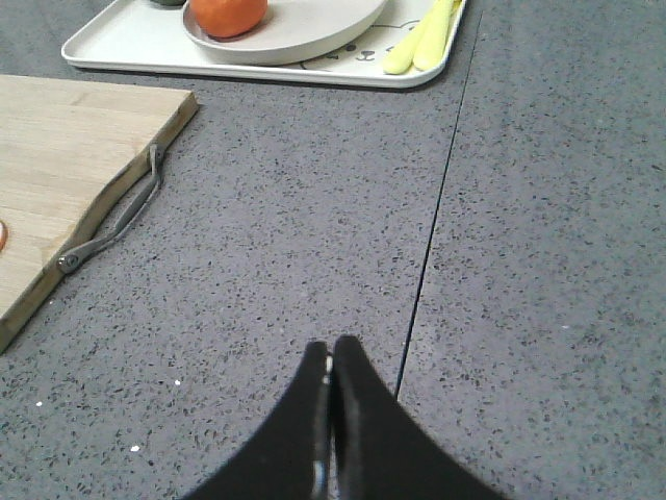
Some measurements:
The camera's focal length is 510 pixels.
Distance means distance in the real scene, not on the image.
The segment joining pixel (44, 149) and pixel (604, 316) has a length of 39.7 centimetres.
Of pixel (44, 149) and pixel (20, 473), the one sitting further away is pixel (44, 149).
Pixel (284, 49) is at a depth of 42.1 centimetres.
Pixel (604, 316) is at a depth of 25.7 centimetres.
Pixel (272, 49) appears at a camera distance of 42.2 centimetres.
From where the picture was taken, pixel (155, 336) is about 28.6 centimetres away.
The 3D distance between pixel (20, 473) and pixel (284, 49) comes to 33.7 centimetres.
